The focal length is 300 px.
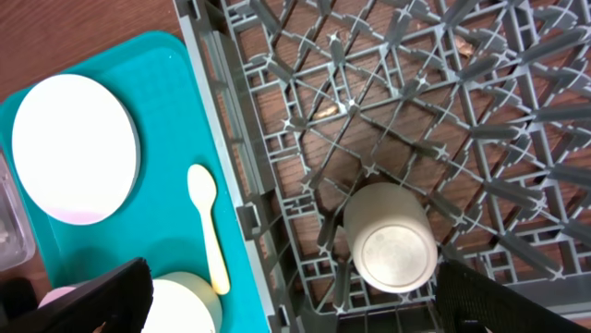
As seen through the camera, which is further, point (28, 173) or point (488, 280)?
point (28, 173)

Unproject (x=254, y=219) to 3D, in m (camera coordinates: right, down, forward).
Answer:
(-0.034, 0.048, 0.266)

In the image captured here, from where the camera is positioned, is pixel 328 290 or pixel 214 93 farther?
pixel 328 290

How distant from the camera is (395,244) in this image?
0.201 m

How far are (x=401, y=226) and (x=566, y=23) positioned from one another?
0.234m

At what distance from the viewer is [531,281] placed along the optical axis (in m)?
0.280

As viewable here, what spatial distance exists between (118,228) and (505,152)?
0.455 metres

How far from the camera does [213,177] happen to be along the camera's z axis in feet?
1.162

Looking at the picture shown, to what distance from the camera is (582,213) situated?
10.64 inches

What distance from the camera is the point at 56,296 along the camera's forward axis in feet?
1.210

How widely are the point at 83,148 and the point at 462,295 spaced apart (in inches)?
17.55

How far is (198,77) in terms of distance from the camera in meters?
0.242

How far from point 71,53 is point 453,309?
1.588 ft

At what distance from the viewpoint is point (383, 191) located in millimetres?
255

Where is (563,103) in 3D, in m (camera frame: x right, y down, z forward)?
(0.246, -0.056, 0.269)

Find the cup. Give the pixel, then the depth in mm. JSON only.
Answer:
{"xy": [390, 242], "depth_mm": 202}

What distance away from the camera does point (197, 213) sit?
14.33 inches
